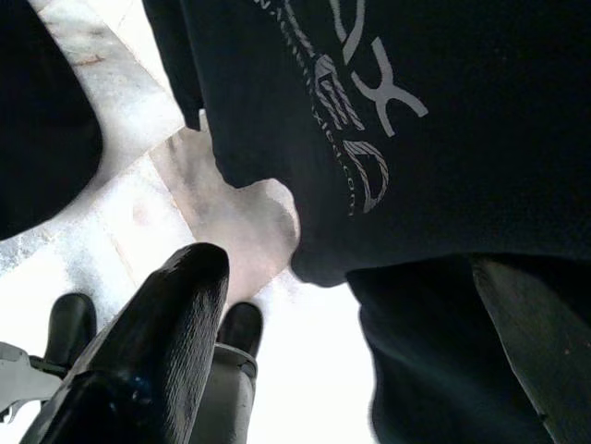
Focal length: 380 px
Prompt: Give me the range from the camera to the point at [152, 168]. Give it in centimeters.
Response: around 64.4 cm

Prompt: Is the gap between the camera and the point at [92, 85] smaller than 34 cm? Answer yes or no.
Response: no

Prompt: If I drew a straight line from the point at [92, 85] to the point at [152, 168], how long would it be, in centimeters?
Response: around 18.7 cm

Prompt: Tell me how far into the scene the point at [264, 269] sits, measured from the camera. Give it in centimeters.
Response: around 63.3 cm

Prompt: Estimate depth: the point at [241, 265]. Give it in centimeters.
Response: around 63.3 cm

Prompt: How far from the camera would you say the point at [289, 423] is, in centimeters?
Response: around 61.3 cm

